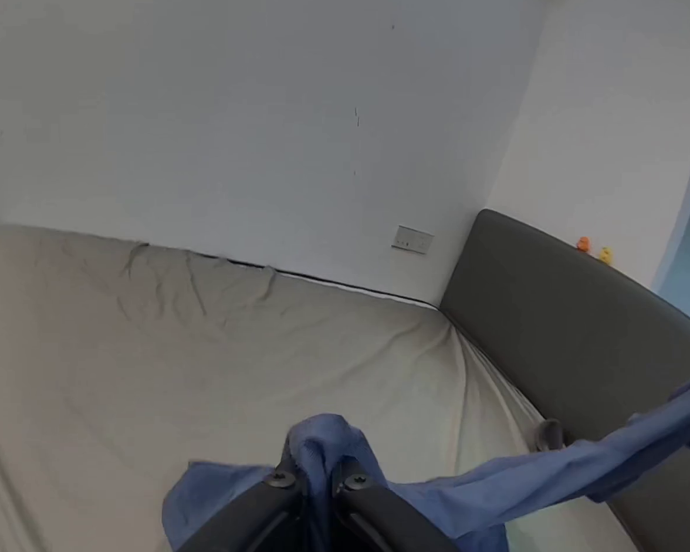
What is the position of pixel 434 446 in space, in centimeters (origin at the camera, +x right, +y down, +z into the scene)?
(19.8, 36.1, 63.8)

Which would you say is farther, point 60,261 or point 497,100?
point 497,100

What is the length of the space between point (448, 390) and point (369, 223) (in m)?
0.71

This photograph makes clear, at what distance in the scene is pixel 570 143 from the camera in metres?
1.00

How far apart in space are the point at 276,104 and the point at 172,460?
3.545 ft

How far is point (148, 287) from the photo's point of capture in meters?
0.84

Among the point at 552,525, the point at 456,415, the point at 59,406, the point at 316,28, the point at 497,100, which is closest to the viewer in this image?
the point at 59,406

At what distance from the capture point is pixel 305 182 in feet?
3.88

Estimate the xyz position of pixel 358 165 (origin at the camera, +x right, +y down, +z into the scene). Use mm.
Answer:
(52, -411, 1204)

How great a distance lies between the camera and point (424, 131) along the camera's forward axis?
1202 millimetres

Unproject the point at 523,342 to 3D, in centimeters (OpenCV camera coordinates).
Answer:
(60.2, 21.0, 100.6)

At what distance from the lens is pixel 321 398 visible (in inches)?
26.82

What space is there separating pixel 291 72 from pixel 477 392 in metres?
1.19

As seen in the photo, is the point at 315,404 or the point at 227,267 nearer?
the point at 315,404

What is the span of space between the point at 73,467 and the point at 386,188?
125.4 centimetres

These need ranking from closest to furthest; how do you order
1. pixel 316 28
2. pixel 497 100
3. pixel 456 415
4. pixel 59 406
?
pixel 59 406, pixel 456 415, pixel 316 28, pixel 497 100

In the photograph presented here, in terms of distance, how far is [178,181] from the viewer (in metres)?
1.06

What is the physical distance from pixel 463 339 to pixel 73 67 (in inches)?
70.58

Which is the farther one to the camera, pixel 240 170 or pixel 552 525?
pixel 240 170

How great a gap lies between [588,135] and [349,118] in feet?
2.82

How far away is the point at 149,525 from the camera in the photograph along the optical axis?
0.989ft

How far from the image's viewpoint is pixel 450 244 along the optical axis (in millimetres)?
1427

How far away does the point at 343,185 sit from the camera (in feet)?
4.00
